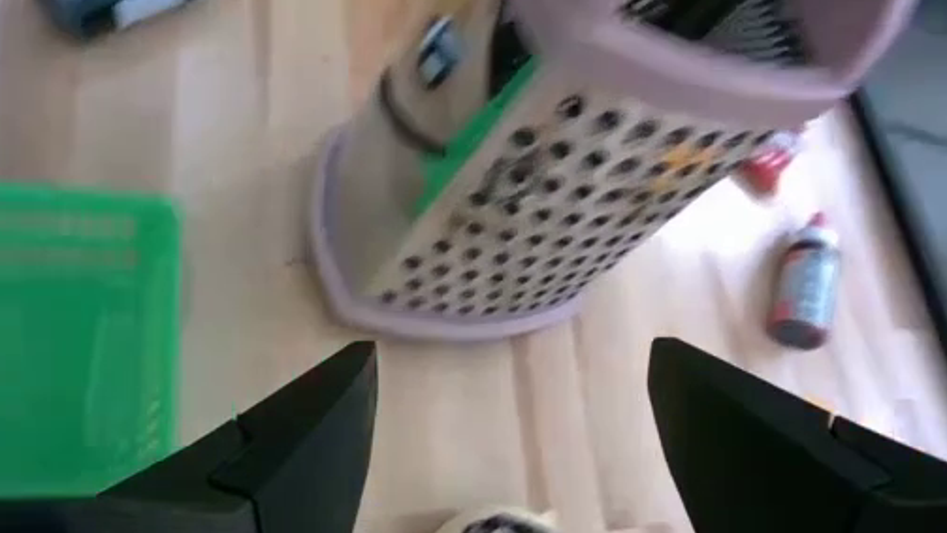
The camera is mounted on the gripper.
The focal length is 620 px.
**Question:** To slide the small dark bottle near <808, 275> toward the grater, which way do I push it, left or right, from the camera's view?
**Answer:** left

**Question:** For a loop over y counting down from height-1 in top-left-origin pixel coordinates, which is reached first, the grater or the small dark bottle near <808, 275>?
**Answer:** the small dark bottle

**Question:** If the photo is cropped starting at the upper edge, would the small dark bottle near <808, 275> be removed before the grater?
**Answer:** no

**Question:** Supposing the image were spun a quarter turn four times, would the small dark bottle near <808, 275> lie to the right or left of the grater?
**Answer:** right

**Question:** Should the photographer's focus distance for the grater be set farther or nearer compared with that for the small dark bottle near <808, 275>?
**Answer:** nearer

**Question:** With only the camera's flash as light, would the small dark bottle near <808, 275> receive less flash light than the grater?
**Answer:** yes

